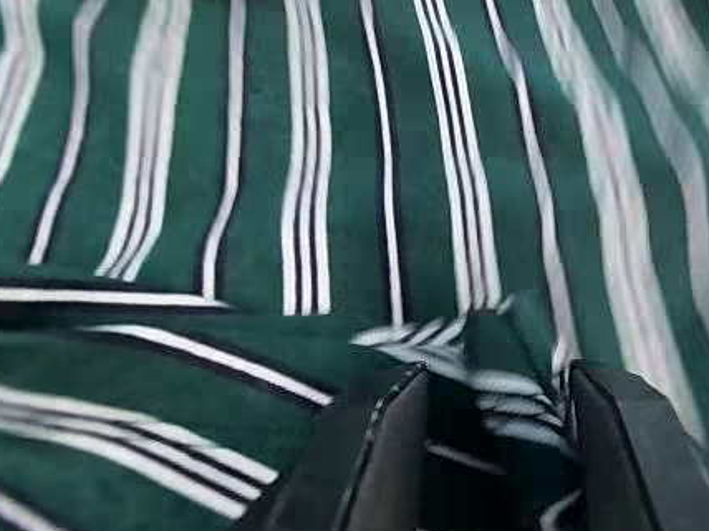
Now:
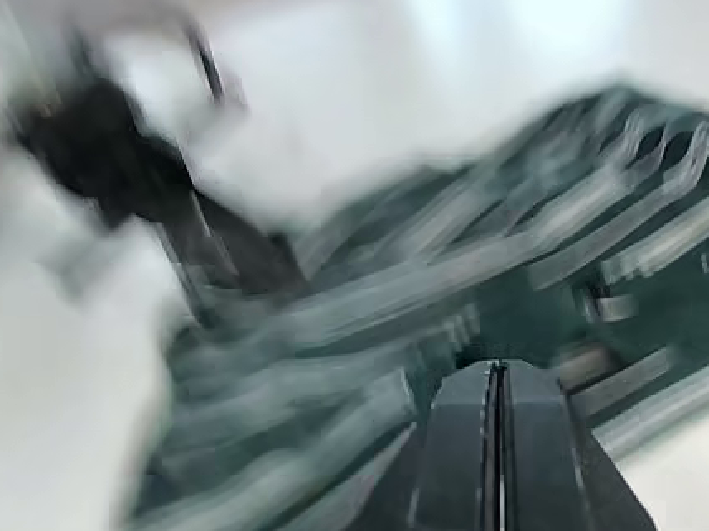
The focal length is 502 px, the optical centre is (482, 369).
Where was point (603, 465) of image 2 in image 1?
on the gripper
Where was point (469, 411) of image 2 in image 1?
on the gripper
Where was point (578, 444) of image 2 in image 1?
on the gripper
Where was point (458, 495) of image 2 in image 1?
on the gripper
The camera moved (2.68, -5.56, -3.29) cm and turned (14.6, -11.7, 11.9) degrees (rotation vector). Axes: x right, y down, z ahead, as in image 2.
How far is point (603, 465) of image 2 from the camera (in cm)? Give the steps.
In image 1: it moves with the camera, so can't triangulate
Depth ≈ 6.7 cm
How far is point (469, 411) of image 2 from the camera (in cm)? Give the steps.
In image 1: it moves with the camera, so can't triangulate
Depth ≈ 7.6 cm
